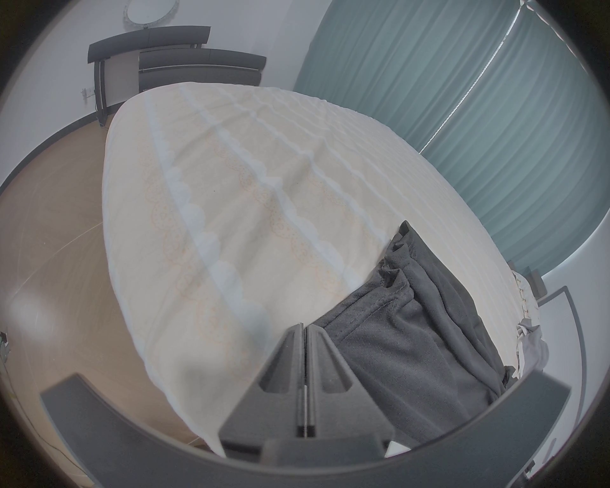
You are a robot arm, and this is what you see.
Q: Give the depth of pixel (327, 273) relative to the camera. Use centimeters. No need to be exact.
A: 12 cm
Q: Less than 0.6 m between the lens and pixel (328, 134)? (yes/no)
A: yes
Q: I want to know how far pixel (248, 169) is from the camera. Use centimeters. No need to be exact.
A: 15 cm
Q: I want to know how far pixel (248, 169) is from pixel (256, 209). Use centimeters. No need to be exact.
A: 5 cm
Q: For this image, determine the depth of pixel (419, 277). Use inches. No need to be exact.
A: 6 in
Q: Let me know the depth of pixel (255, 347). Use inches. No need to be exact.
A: 3 in
